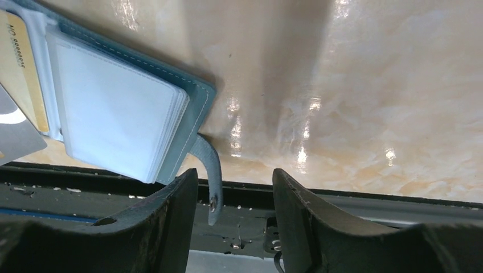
Straight-line range from the fingertips to the yellow-orange credit card seen at column 19, row 77: 13.2cm.
